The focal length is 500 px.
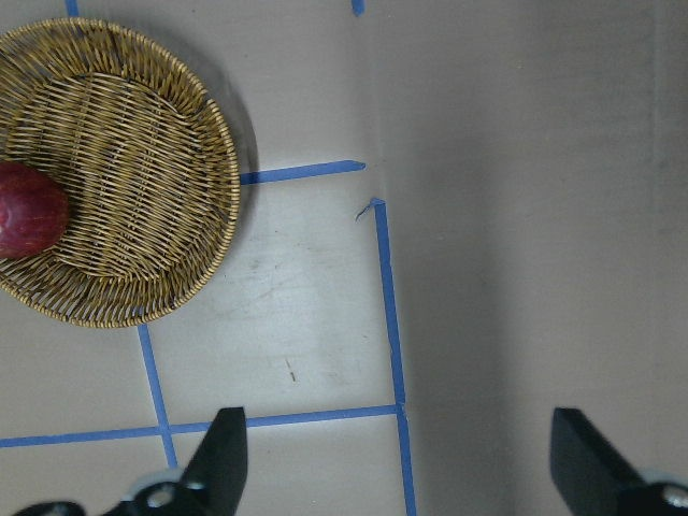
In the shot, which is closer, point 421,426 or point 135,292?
point 135,292

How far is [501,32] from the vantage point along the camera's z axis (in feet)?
1.321

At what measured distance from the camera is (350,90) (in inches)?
16.43

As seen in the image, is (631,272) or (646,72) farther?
(631,272)

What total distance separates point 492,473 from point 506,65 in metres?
0.384

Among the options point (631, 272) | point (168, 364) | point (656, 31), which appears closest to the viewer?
point (656, 31)

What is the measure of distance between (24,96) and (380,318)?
1.179ft

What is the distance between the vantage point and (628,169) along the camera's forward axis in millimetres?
426

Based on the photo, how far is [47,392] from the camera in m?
0.494

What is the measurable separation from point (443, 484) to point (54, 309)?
0.402 meters

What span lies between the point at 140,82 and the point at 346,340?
0.939 ft

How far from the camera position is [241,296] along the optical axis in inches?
18.26

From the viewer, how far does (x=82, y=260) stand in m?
0.452

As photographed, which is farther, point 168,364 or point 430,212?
point 168,364

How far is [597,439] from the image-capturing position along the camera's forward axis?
0.120m

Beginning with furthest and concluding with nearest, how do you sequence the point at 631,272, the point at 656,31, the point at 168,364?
the point at 168,364 → the point at 631,272 → the point at 656,31

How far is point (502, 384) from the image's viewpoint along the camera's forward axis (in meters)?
0.477

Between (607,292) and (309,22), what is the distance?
35.0 cm

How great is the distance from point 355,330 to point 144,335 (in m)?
0.200

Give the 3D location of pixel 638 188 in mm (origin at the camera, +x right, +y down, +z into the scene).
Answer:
(244, -59, 430)

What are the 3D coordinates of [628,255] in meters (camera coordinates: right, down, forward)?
(0.244, -0.002, 0.444)

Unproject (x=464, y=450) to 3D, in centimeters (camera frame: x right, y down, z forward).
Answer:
(11.0, 19.1, 49.5)

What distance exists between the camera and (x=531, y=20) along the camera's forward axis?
0.400 meters
